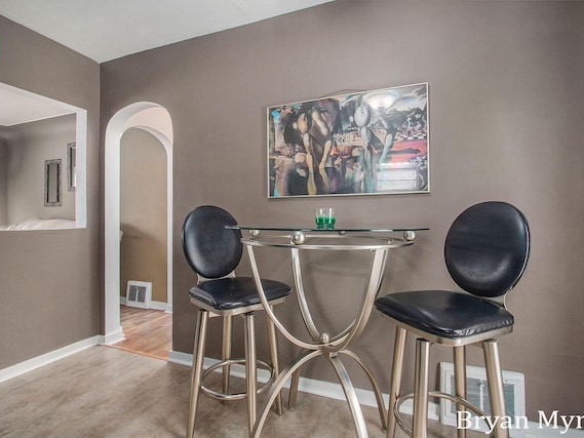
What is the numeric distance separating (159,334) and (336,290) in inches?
82.0

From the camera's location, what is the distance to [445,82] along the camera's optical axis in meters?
1.77

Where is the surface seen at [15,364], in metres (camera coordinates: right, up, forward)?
(-2.07, -1.09, 2.38)

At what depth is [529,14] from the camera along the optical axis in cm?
160

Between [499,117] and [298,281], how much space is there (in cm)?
144

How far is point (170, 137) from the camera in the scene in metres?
3.95

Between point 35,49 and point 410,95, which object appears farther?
point 35,49

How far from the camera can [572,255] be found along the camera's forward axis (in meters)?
1.54

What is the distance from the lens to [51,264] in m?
2.64

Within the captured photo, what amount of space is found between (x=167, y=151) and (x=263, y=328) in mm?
2769

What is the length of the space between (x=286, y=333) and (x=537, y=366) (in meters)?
1.39

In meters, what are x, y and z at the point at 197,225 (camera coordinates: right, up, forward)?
(-0.55, -0.04, 1.80)

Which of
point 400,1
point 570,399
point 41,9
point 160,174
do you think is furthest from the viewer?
point 160,174

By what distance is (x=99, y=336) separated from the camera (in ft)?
9.67

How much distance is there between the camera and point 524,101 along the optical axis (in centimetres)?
161

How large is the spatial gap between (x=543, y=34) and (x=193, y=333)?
9.87 ft

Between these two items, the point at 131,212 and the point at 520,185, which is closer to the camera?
the point at 520,185

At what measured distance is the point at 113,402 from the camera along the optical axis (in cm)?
198

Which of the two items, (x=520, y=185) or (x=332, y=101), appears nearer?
(x=520, y=185)

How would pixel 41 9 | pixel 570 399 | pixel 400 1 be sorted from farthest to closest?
pixel 41 9, pixel 400 1, pixel 570 399

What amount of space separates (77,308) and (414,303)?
2.92 meters

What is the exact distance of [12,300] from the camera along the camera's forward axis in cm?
239

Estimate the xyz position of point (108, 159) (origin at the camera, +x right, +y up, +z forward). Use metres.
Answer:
(-1.73, 0.56, 2.96)
